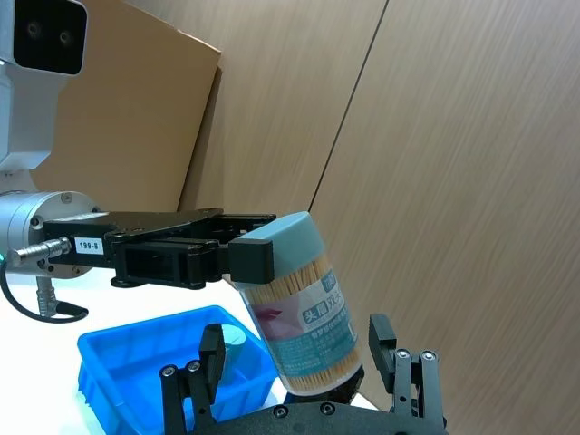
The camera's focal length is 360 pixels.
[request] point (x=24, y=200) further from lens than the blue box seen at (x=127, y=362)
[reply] No.
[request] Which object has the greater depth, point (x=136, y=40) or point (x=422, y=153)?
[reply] point (x=136, y=40)
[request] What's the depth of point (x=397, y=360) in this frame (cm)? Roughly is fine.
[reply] 14
